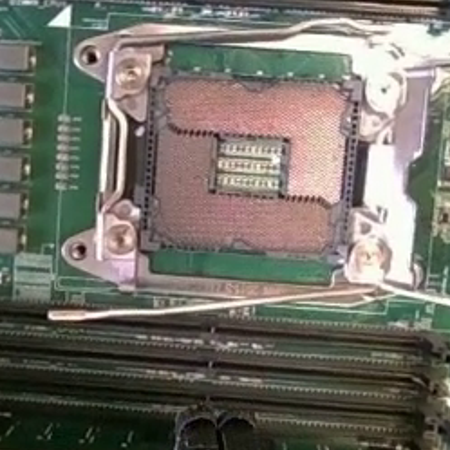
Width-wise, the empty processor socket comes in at 2.2 in.
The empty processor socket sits 8.0 in from the camera.
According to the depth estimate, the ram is 7.8 in from the camera.
